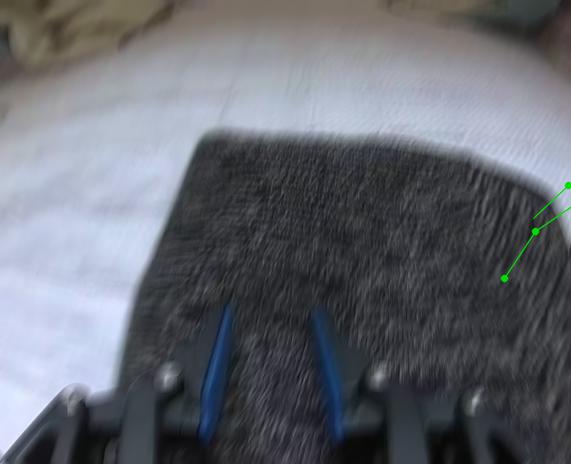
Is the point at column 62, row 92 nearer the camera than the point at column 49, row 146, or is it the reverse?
The point at column 49, row 146.
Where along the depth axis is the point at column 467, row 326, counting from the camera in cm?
12.6 centimetres.
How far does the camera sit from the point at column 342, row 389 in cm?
7.4 centimetres.
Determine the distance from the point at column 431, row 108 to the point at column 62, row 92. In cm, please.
52.1 centimetres.
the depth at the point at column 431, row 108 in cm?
26.4 centimetres.
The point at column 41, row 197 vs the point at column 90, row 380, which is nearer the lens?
The point at column 90, row 380.
